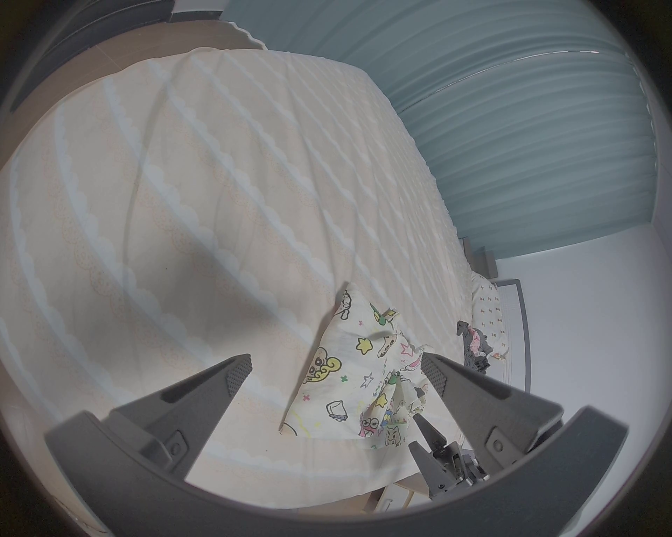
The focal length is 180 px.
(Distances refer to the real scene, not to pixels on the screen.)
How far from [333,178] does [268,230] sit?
6.41 inches

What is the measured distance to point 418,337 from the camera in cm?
41.9

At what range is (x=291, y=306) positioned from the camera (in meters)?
0.198

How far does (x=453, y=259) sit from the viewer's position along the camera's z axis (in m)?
0.893

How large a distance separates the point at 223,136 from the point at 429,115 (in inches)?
53.22

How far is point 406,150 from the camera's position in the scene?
69.4 centimetres

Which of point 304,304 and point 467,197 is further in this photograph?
point 467,197

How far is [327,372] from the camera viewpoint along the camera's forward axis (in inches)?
7.01

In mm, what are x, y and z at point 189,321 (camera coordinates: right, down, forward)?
(-122, 45, 124)

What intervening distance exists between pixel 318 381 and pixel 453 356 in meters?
0.757

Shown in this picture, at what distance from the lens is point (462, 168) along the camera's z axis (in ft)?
3.521

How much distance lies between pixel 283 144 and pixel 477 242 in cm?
207.6

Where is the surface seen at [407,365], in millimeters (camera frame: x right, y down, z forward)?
(119, 159, 264)

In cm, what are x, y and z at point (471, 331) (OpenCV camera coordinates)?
(78.8, 36.3, 85.3)

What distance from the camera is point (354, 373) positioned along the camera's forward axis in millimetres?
185

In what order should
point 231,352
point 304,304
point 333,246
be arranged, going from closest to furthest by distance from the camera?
point 231,352, point 304,304, point 333,246

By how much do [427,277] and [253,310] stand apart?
511 mm

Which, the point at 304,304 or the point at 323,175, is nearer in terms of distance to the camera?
the point at 304,304

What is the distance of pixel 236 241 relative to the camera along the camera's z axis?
0.168 metres

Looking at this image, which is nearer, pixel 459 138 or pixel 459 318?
pixel 459 318

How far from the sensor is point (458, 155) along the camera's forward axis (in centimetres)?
101.2

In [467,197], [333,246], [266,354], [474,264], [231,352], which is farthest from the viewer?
[474,264]

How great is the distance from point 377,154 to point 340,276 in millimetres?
391
